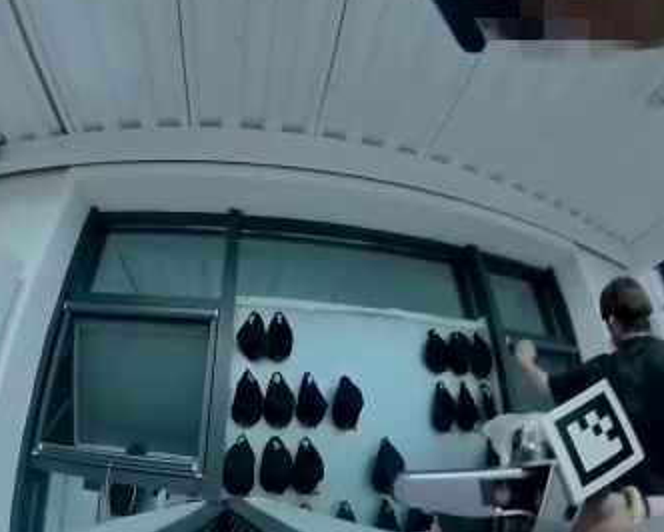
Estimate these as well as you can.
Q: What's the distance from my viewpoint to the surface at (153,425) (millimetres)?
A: About 1205 millimetres from the camera.
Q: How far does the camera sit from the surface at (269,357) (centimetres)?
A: Roughly 148.8 centimetres from the viewpoint.
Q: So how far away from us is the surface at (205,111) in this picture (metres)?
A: Roughly 1.630 metres from the viewpoint.
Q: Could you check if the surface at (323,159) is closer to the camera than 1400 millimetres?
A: no
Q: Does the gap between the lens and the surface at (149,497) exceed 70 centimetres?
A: yes
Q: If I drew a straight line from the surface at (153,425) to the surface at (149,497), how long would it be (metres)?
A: My estimate is 0.383 metres.
